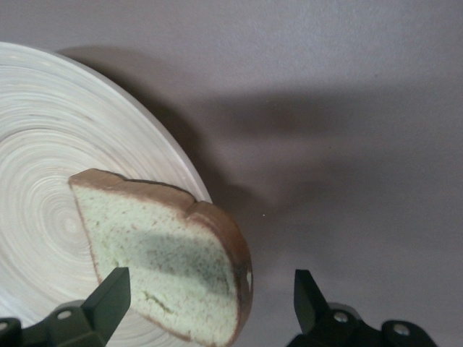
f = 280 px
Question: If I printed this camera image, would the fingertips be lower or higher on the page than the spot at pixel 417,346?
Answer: In the camera image, the fingertips appear higher than the spot at pixel 417,346.

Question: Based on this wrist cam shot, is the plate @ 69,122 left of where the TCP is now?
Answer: yes

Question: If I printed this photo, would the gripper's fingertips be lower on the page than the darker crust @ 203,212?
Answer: Yes.

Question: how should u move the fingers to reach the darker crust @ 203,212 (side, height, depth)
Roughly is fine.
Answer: About 1 centimetre to the left, 4 centimetres up and 0 centimetres back.

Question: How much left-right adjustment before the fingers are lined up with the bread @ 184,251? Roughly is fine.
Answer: Estimate: 2 centimetres to the left.

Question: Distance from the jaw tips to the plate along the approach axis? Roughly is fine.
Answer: Still 5 centimetres.

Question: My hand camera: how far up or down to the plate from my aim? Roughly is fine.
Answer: Moving 9 centimetres up aligns it.

